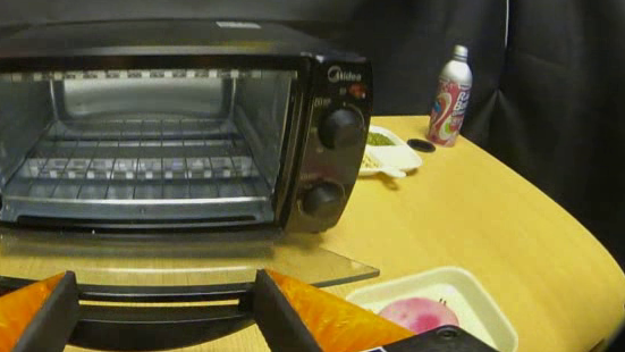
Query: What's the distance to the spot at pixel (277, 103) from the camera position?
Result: 283 millimeters
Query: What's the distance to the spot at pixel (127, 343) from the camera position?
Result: 127 millimeters
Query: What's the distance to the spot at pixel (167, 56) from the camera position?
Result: 204 millimeters
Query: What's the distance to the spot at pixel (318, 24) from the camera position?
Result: 657 millimeters
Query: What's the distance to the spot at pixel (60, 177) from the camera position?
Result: 276 millimeters
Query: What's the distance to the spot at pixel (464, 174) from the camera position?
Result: 532 millimeters
